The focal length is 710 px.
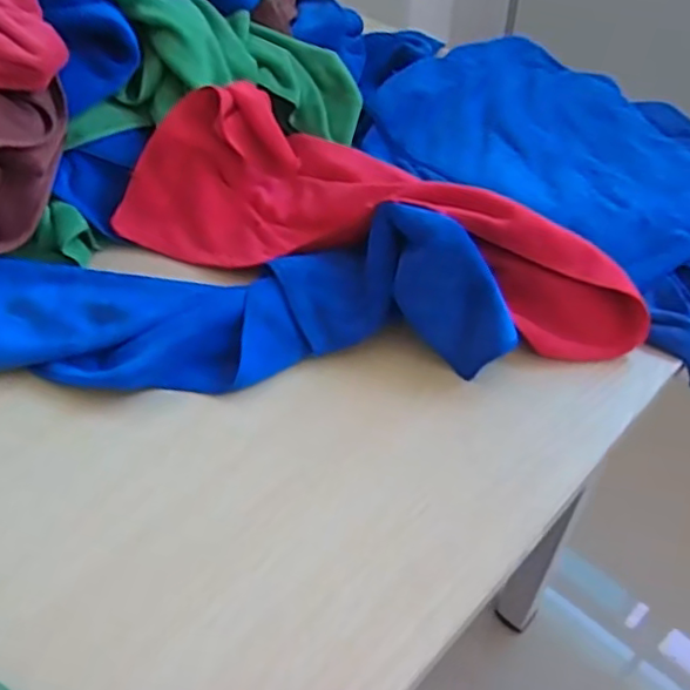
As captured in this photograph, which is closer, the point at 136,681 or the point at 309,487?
the point at 136,681

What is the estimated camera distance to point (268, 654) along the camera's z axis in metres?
0.434

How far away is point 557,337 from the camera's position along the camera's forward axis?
59.1cm

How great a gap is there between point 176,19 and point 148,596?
0.554 m

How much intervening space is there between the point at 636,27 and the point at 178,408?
2.428 metres

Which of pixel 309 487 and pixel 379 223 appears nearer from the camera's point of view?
pixel 309 487

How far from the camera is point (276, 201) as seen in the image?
2.428 feet

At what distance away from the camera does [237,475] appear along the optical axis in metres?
0.528

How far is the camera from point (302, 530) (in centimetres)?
49.1

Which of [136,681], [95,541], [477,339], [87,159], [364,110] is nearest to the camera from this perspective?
[136,681]

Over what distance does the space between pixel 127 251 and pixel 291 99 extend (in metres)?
0.255

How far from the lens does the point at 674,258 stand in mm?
632

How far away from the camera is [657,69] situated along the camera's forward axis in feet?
7.829

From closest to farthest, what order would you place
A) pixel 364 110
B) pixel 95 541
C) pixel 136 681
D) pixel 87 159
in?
pixel 136 681 < pixel 95 541 < pixel 87 159 < pixel 364 110

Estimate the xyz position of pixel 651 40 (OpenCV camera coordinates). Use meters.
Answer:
(1.026, -1.018, 2.374)

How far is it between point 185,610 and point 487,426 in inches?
10.17

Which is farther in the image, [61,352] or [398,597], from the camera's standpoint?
[61,352]

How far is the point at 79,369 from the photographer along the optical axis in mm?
577

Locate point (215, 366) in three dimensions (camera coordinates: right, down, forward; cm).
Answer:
(-10.5, 1.8, 57.4)

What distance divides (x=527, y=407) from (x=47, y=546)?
0.372 m

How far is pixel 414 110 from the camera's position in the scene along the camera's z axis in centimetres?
80.5

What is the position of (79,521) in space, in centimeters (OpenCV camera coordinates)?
(-19.1, 12.7, 51.1)

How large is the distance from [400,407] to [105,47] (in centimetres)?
45.5
